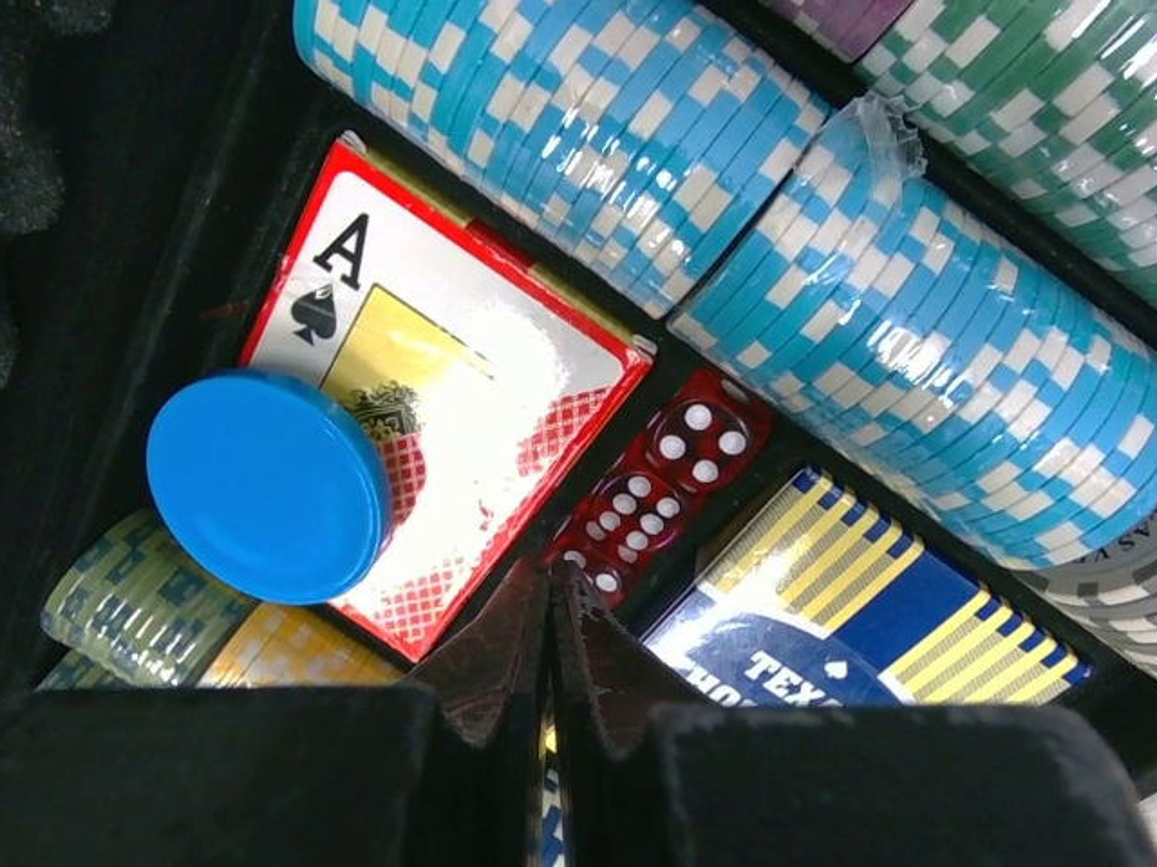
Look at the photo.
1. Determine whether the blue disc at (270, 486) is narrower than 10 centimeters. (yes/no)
Yes.
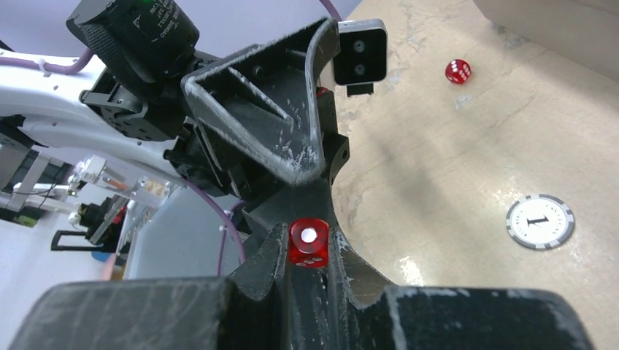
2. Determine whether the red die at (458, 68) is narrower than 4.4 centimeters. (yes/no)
Yes.
